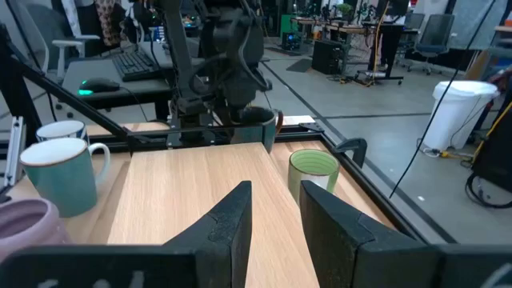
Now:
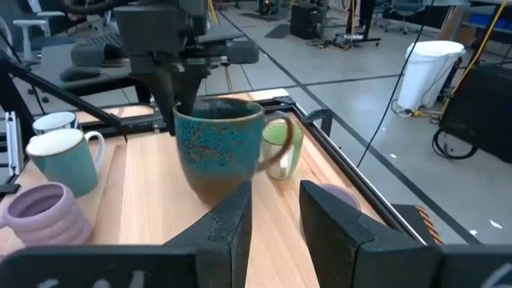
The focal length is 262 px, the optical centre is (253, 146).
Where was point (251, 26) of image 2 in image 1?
[274, 60]
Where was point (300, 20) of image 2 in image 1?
[322, 55]
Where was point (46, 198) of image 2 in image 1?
[25, 217]
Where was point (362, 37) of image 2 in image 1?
[384, 75]
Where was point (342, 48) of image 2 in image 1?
[364, 84]
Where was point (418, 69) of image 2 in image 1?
[448, 108]
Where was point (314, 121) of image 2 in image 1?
[346, 151]
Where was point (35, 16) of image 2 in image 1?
[74, 38]
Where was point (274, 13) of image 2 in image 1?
[297, 48]
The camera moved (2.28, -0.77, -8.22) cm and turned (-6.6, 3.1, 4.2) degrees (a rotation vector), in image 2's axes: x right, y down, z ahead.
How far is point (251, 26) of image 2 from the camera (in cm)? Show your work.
Same point in image 1: (274, 60)
Lens distortion: small
Corrected for the turn = (274, 60) rotated by (6.6, -3.1, -4.2) degrees = (253, 24)
Disparity in x = 253 - 251 = 2 px, too small to triangulate
Depth ~ 532.6 cm
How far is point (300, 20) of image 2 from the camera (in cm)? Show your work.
Same point in image 1: (322, 55)
Lens distortion: small
Corrected for the turn = (322, 55) rotated by (6.6, -3.1, -4.2) degrees = (302, 16)
Disparity in y = 16 - 20 = -4 px, too small to triangulate
Depth ~ 462.9 cm
